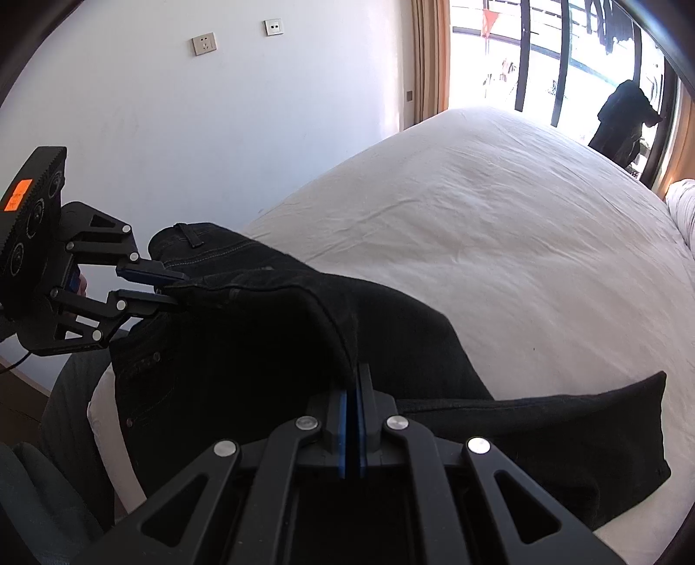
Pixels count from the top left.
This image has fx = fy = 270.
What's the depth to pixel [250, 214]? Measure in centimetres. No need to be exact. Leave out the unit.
118
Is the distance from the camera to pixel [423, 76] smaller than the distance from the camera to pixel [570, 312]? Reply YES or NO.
NO
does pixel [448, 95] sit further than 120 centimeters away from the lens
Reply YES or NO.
YES
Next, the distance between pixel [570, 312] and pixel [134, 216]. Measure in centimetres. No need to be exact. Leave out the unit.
120
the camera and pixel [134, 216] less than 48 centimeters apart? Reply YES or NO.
NO
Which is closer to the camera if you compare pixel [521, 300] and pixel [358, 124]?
pixel [521, 300]
